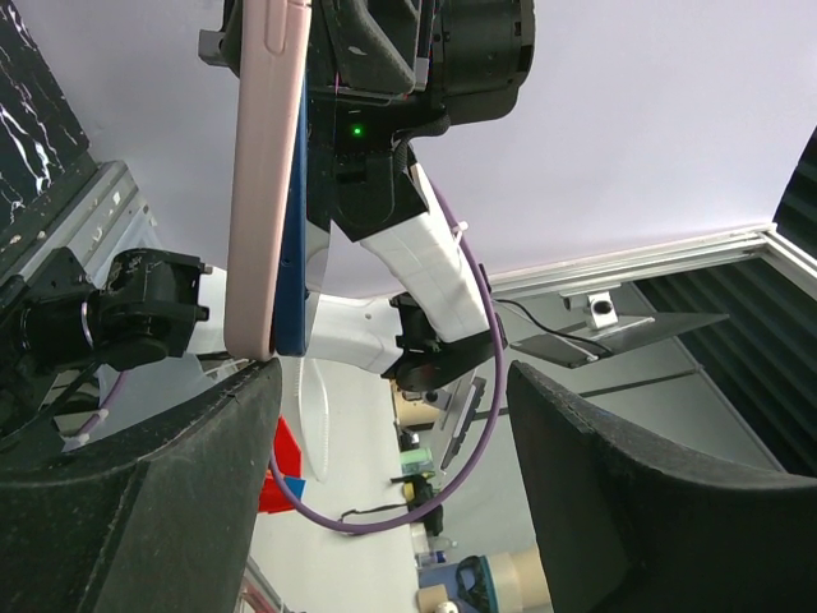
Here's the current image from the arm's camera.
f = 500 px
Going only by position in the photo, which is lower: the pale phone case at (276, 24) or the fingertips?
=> The fingertips
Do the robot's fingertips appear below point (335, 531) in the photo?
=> No
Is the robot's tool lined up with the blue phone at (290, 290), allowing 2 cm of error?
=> No
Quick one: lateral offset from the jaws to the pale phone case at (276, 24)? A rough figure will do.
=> Left by 2 cm
